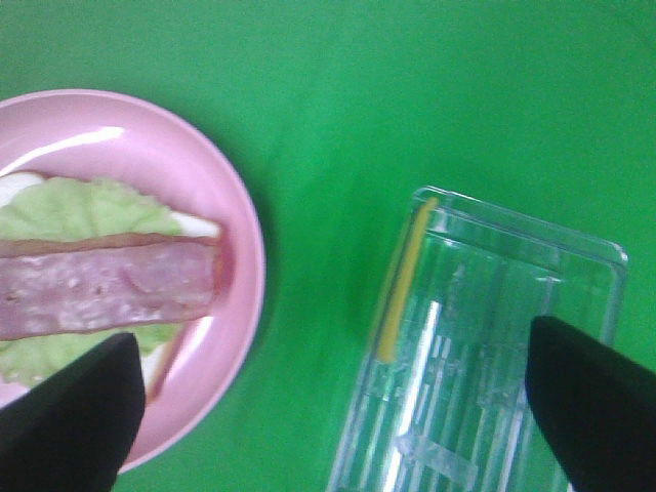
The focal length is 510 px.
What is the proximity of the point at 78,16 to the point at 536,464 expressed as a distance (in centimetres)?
40.5

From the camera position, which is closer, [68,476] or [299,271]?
[68,476]

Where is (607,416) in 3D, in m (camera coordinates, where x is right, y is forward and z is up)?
(0.049, 0.091, -0.033)

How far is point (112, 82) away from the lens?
322 millimetres

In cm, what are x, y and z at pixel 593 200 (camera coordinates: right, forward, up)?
(18.6, 36.2, 1.9)

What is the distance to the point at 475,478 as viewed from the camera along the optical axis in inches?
12.74

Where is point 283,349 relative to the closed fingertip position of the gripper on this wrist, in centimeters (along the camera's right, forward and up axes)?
(-2.8, 19.7, -4.4)

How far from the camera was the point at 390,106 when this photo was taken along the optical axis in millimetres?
348

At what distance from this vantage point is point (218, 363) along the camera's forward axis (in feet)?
0.959

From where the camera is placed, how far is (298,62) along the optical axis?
0.342 meters

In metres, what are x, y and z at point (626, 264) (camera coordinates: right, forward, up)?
(0.207, 0.359, -0.026)

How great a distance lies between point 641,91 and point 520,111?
0.097 m

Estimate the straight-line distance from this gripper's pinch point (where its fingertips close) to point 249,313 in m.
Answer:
0.177

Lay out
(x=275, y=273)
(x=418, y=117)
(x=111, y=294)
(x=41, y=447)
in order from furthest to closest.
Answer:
1. (x=418, y=117)
2. (x=275, y=273)
3. (x=111, y=294)
4. (x=41, y=447)

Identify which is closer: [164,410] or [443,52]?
[164,410]

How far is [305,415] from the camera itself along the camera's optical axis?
1.032 ft

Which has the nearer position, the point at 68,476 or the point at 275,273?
the point at 68,476

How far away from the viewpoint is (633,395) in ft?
0.274

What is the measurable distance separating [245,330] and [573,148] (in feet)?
0.849

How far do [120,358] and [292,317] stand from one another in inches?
8.56

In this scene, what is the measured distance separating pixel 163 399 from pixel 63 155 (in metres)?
0.154

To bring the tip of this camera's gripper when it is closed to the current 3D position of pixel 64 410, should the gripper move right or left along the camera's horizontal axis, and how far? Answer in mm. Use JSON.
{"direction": "left", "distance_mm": 45}

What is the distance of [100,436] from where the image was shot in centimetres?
9.9

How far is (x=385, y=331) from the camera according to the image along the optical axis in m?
0.280

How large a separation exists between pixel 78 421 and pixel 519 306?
0.305 m

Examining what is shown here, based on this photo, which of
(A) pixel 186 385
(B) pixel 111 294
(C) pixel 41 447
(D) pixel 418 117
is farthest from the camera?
(D) pixel 418 117

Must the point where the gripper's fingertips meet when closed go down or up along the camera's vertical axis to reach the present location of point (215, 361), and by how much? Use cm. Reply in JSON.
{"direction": "down", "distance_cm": 4.6}
